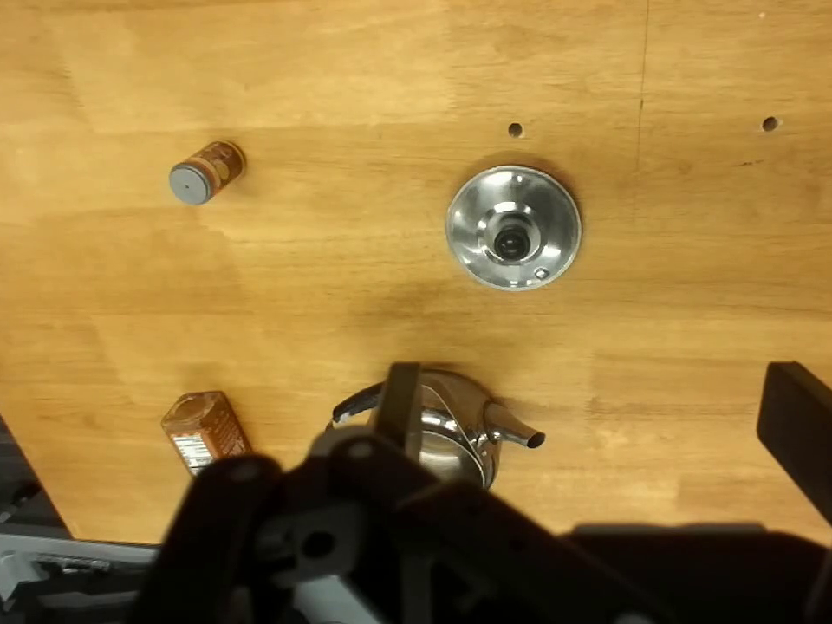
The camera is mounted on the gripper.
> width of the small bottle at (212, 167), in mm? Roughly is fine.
28 mm
